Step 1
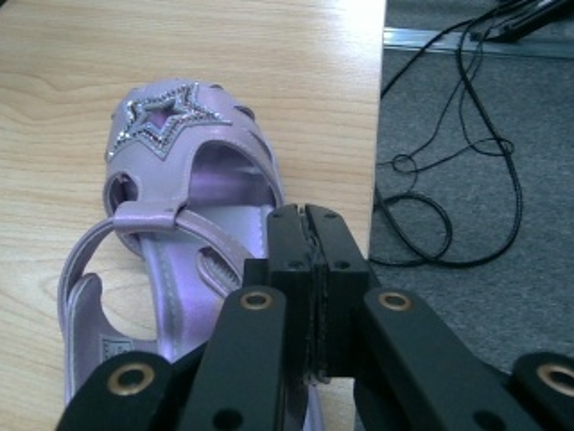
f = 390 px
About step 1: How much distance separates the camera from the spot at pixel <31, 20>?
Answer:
10.7 inches
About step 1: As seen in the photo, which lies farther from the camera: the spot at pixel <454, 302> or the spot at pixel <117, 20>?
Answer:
the spot at pixel <454, 302>
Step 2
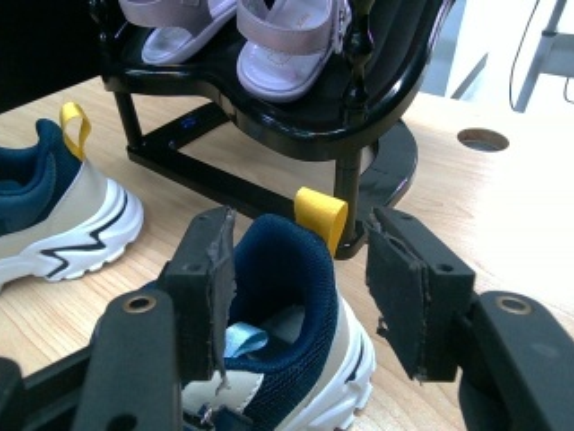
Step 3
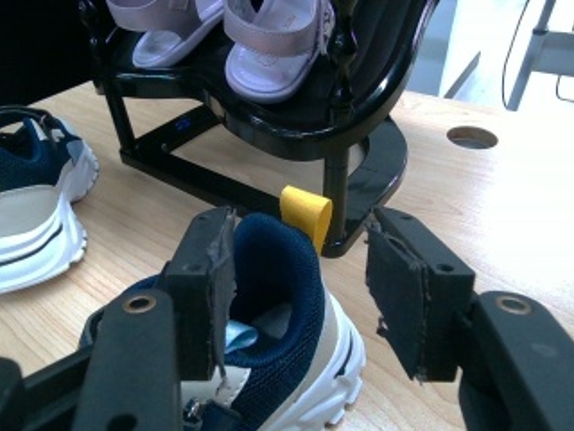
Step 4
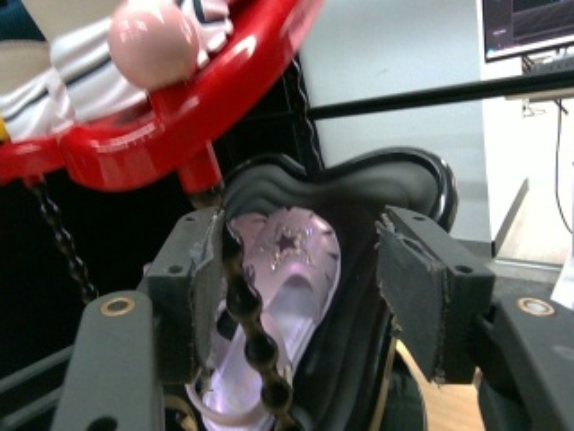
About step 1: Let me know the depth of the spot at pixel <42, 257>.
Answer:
6.7 inches
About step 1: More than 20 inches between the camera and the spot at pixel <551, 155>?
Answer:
yes
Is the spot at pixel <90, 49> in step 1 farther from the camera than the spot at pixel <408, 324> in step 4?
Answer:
yes
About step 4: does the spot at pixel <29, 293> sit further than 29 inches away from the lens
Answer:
yes
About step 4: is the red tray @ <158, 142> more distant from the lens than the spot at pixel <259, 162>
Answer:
no
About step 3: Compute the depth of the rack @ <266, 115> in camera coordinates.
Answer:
9.6 inches
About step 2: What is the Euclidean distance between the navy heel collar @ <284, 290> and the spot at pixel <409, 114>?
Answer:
13.7 inches
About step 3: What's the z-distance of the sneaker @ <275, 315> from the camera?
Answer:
7.8 inches
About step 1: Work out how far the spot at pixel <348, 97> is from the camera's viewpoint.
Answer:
8.6 inches
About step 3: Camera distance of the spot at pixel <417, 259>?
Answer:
3.1 inches
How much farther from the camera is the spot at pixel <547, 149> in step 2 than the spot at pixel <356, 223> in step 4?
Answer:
2.2 inches
